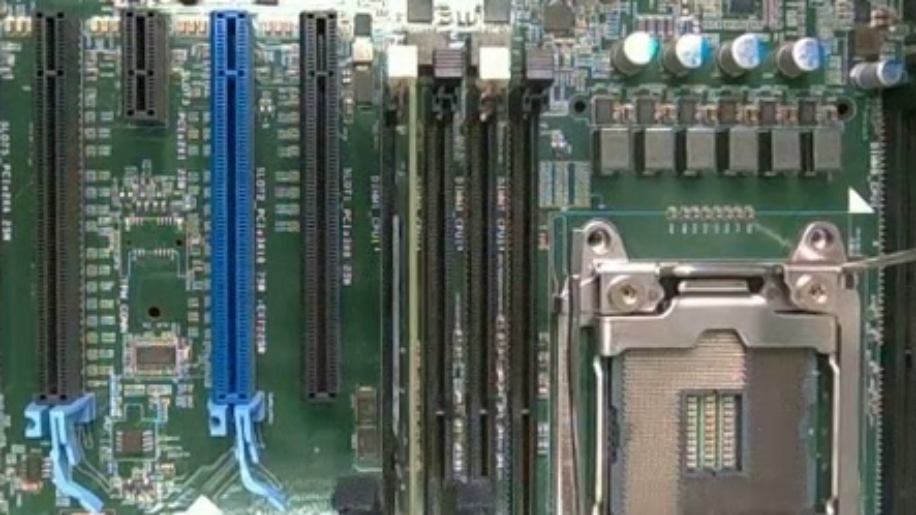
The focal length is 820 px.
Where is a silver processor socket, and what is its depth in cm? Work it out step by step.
Position in the image: (714, 422)
Edge pixels: (571, 421), (859, 421)
Span in the image = 859 - 571 = 288 px
Physical span: about 7.2 cm
Depth = focal length * physical span / span in the image = 820 * 7.2 / 288 = 20.5 cm
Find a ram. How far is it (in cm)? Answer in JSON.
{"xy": [418, 340], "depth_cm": 19.5}
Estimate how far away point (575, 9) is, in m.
0.20
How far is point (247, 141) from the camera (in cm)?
19.0
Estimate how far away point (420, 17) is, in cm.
19.5
